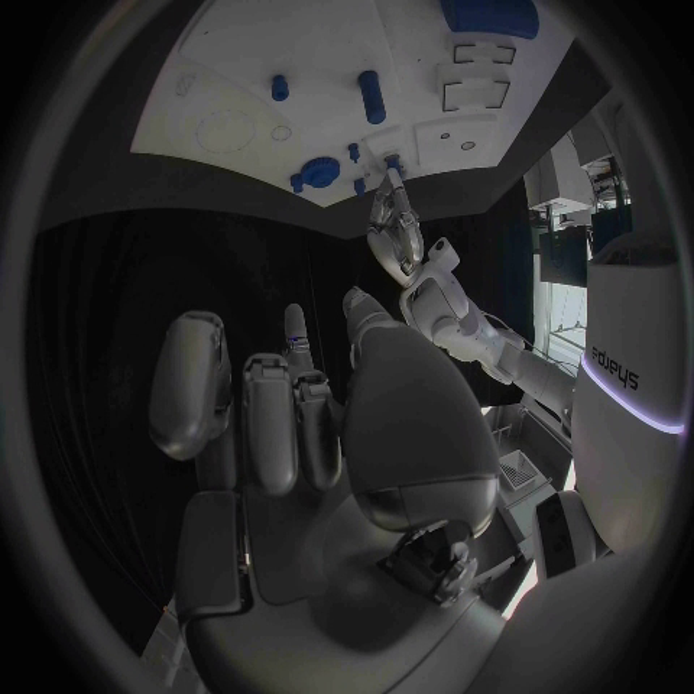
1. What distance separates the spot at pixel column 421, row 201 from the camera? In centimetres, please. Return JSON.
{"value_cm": 46.4}
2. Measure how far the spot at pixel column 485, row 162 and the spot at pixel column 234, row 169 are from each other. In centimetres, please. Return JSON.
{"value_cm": 41.5}
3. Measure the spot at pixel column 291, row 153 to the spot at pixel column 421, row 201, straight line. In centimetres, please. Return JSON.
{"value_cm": 40.6}
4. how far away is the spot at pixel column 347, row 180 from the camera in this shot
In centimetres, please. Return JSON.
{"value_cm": 31.3}
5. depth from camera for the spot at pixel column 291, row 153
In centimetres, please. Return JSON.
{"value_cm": 20.7}
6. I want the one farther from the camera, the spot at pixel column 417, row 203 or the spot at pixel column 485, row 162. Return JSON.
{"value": "spot at pixel column 417, row 203"}
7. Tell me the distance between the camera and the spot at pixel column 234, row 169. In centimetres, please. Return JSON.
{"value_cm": 19.9}
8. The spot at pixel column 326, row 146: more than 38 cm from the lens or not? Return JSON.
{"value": false}
